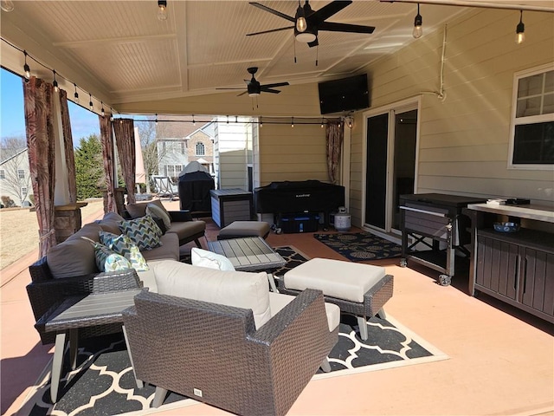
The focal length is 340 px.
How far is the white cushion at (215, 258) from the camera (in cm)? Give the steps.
Edge pixels: (190, 257), (232, 264)
Physical span ≈ 28.3 cm
Apparent span = √((232 − 190)² + (264 − 257)²) = 43 px
Distance from the camera = focal length × physical span / apparent span = 340 × 28.3 / 43 = 223.8 cm
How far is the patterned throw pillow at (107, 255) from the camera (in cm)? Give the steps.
Edge pixels: (80, 237), (132, 267)
Physical span ≈ 46.0 cm
Apparent span = √((132 − 80)² + (267 − 237)²) = 60 px
Distance from the camera = focal length × physical span / apparent span = 340 × 46.0 / 60 = 260.7 cm
